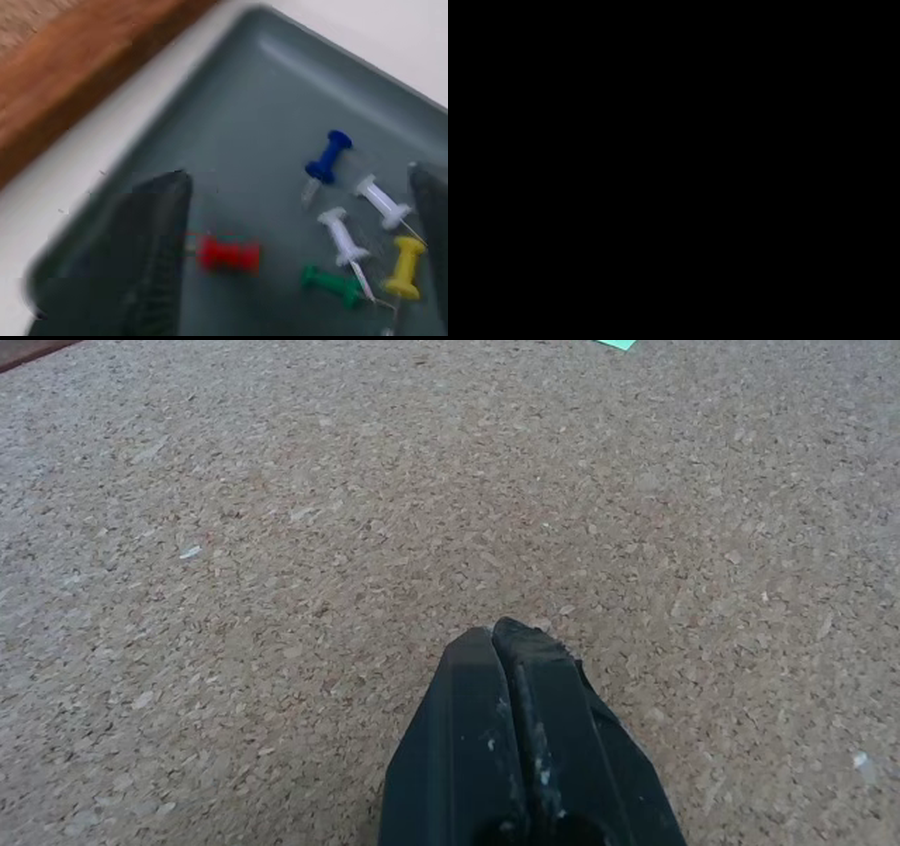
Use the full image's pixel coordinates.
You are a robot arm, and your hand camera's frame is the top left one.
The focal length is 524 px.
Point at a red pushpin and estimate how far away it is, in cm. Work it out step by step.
Pixel: (226, 254)
Edges: (197, 251), (258, 260)
Span in pixels = √((258 − 197)² + (260 − 251)²) = 62 px
Actual span ≈ 1.5 cm
Distance = focal length × actual span ÷ span in pixels = 524 × 1.5 ÷ 62 = 12.7 cm
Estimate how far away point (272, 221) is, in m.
0.128
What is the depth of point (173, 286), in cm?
8.3
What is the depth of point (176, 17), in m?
0.139
